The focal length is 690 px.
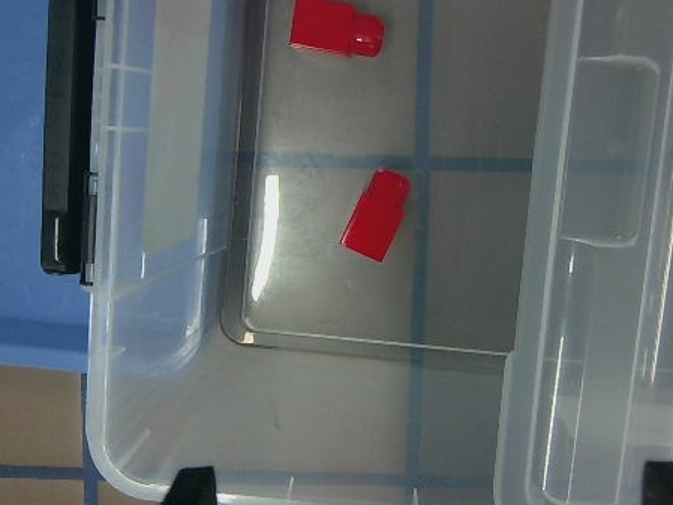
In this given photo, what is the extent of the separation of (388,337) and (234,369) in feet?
0.365

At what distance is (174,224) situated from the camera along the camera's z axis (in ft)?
1.286

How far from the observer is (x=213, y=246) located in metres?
0.462

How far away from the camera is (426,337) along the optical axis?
49.5 centimetres

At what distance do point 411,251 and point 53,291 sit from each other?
10.02 inches

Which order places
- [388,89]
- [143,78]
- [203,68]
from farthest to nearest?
[388,89] → [203,68] → [143,78]

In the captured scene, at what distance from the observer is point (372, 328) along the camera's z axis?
1.628 ft

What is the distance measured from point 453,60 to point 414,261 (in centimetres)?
14.0

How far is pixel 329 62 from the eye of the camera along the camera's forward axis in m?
0.465

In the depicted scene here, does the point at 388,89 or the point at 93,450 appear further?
the point at 388,89

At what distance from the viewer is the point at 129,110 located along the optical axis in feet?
1.042

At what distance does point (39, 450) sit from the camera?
525 millimetres

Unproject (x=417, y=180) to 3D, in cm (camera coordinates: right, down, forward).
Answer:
(5.6, -5.0, 47.7)

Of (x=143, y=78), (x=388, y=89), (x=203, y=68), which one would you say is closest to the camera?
(x=143, y=78)

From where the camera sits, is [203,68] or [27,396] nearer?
[203,68]

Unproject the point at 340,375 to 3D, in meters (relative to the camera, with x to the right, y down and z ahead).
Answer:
(0.003, 0.088, 0.503)

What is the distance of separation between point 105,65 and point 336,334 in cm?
25.7

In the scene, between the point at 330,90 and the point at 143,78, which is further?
the point at 330,90

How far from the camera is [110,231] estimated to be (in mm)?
319

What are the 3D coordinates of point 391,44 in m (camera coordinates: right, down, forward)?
(0.037, -0.140, 0.461)

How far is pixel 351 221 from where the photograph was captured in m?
0.450

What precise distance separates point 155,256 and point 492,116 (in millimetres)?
242

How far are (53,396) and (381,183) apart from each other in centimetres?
28.4
